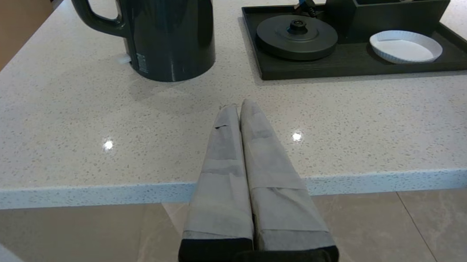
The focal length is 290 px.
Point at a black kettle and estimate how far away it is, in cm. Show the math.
Location: (168, 19)
Endpoints: (85, 24), (213, 24)
Size in the image = 213 - 85 = 128 px
True size ≈ 17.7 cm
Depth = focal length · true size / size in the image = 290 · 17.7 / 128 = 40.1 cm
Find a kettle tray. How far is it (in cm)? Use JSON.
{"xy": [353, 61], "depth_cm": 47.3}
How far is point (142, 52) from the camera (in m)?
0.423
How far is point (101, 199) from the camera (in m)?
0.328
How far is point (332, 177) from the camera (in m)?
0.315
